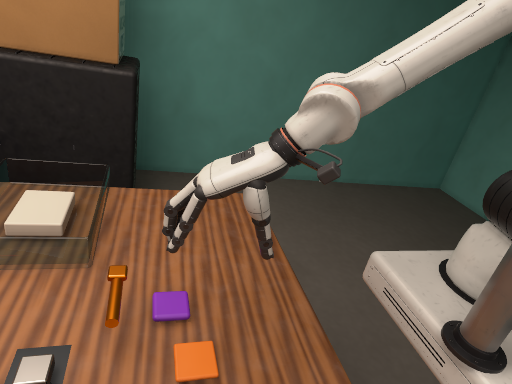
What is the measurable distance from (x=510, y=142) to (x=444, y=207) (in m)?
0.824

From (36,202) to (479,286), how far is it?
1067 millimetres

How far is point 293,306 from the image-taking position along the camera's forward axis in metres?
0.855

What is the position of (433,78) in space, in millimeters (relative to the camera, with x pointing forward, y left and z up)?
(3288, -1682, 1075)

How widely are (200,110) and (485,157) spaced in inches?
111.85

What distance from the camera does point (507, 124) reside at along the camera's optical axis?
3278mm

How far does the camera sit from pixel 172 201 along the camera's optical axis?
56.4cm

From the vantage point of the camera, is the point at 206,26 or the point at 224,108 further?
the point at 224,108

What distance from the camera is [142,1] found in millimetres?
2411

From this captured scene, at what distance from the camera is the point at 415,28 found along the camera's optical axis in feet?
9.864

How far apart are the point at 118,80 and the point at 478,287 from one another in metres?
1.870

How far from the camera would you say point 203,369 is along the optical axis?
649 mm

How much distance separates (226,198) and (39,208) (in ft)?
1.938

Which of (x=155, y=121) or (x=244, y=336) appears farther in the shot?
(x=155, y=121)

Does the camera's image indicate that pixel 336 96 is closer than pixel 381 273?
Yes

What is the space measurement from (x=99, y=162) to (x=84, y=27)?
0.728 meters

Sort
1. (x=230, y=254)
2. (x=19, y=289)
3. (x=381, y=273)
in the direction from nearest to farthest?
1. (x=381, y=273)
2. (x=19, y=289)
3. (x=230, y=254)

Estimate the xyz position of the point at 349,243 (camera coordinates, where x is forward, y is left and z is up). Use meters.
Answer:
(2.555, -0.688, -0.379)

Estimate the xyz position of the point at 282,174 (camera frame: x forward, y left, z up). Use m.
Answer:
(0.533, -0.041, 0.027)

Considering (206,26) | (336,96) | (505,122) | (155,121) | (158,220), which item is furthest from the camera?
(505,122)

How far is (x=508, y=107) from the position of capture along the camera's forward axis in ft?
10.749

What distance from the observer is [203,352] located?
0.681 meters

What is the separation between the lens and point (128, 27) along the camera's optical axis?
2.463 metres
